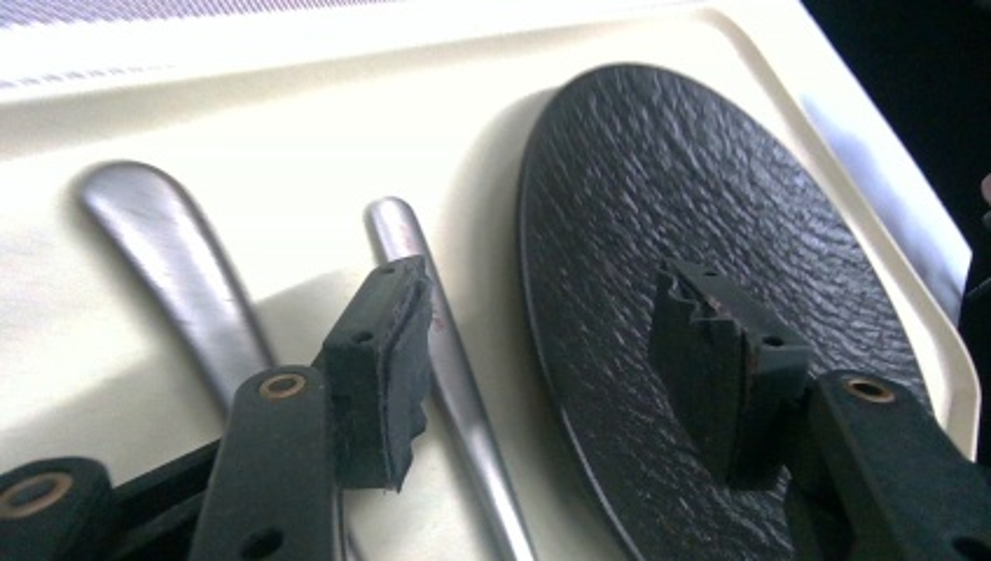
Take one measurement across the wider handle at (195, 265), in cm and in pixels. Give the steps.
Real size ~ 1.5 cm
Opposite edges: (153, 295), (220, 249)
Apparent size = sqrt((220 - 153)**2 + (295 - 249)**2) = 81 px
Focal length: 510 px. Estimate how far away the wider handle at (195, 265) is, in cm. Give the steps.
Distance from the camera = focal length * real size / apparent size = 510 * 1.5 / 81 = 9.4 cm
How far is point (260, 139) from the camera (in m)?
0.121
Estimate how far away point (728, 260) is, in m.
0.201
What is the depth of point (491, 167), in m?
0.160
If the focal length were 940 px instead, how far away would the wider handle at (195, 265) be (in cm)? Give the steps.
Distance from the camera = focal length * real size / apparent size = 940 * 1.5 / 81 = 17.4 cm
